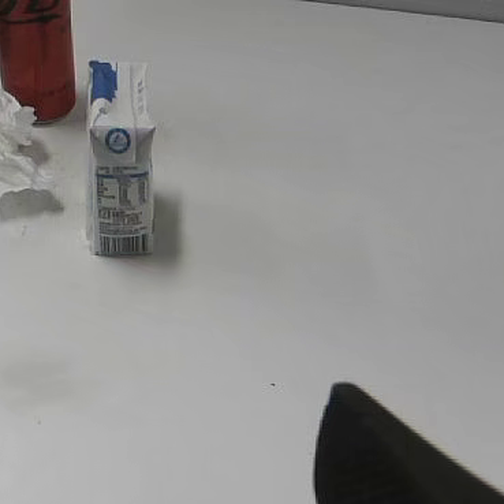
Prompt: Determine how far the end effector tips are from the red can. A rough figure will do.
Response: 42 centimeters

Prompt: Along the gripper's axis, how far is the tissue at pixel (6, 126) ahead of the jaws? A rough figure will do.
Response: 38 centimeters

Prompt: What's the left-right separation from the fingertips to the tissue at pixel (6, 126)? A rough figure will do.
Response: 9 centimeters left

